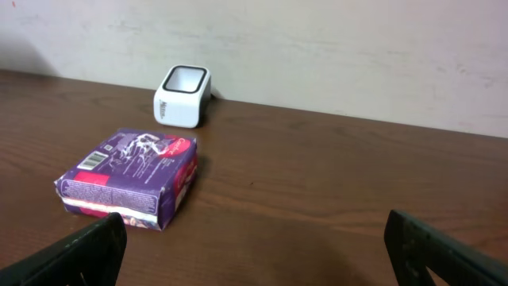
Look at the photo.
1. The scanner seen at (182,94) is on the left or the right of the end effector? Format: JSON
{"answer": "left"}
2. The purple pack seen at (127,179) is on the left or the right of the end effector? Format: JSON
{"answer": "left"}
3. Given the gripper's current pointing direction, how far ahead of the fingertips is the scanner seen at (182,94) (cm)? Format: JSON
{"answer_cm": 38.0}
4. How far is the purple pack seen at (127,179) from me, looking through this camera (cm)? Format: JSON
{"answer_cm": 26.8}
